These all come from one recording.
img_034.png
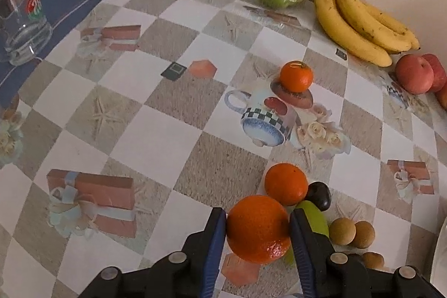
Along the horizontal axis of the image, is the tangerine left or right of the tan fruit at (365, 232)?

left

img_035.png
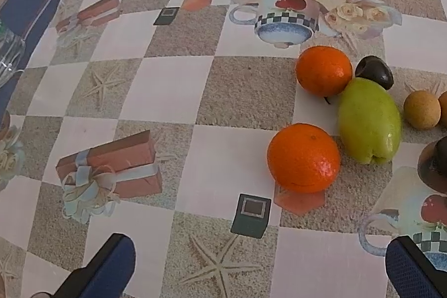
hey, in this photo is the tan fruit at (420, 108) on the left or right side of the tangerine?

right

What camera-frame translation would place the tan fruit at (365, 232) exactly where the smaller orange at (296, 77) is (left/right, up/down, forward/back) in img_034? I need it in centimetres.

left 5.9; up 15.6; forward 4.7

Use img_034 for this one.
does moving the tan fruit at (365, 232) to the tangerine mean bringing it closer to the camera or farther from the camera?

closer

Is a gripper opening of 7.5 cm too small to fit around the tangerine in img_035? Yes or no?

no

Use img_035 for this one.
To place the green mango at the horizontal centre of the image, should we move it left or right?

left

